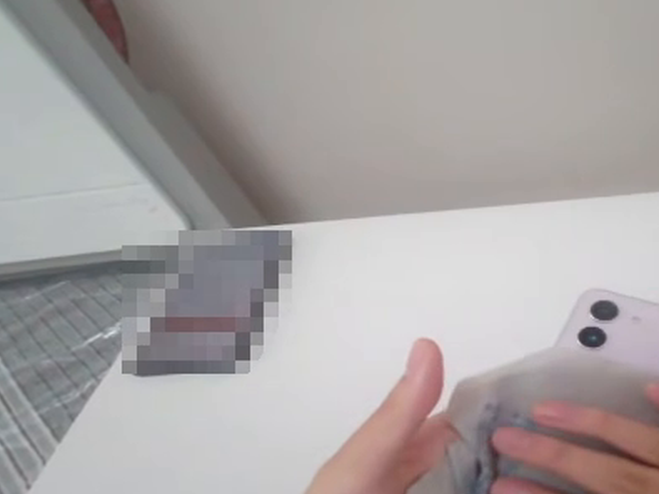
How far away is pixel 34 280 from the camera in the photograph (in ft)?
2.918

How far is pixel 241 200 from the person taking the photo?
0.851m

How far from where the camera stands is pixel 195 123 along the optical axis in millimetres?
794

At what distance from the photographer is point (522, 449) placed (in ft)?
0.571

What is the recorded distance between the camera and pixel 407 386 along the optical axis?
0.165 m

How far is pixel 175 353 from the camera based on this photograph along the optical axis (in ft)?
1.327

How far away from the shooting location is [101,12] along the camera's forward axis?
70.9cm

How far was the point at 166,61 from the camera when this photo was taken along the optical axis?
743 millimetres

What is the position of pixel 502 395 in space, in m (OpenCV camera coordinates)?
(0.065, 0.076, 0.189)

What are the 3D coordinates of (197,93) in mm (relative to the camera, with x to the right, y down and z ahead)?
(-151, -255, 770)

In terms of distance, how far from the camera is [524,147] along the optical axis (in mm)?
755
